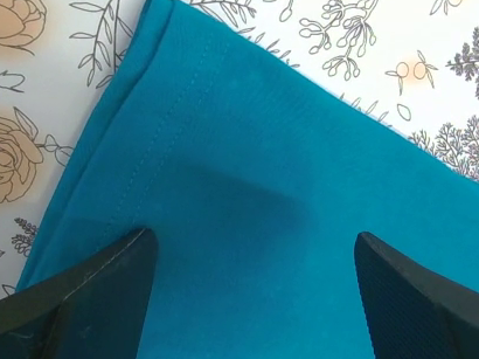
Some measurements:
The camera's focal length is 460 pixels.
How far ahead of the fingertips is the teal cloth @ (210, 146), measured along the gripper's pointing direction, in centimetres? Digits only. 2.5
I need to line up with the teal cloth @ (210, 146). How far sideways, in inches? left: 0.5
